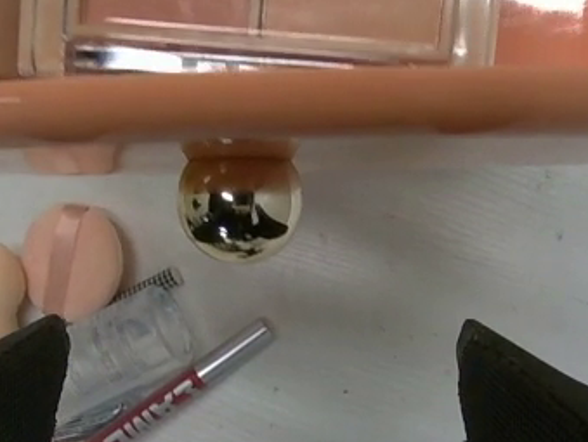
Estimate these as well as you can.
Given pixel <23, 333> and pixel <14, 94>, the farther one from the lens is pixel <23, 333>.
From where the picture was taken, pixel <58, 361> is about 14.2 centimetres away.
The straight-line distance between pixel <299, 288> and pixel <451, 104> is 24.9 centimetres.
